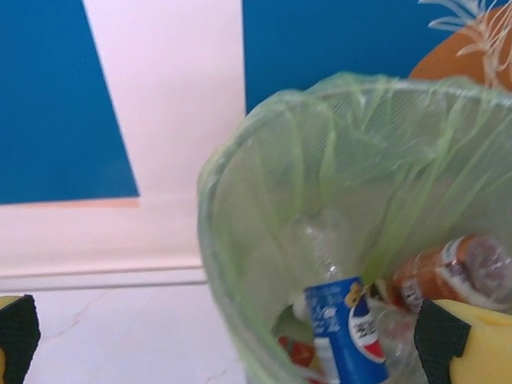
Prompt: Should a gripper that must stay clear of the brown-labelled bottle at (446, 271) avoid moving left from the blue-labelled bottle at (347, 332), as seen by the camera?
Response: no

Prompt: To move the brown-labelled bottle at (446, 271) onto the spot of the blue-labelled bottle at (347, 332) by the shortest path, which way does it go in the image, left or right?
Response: left

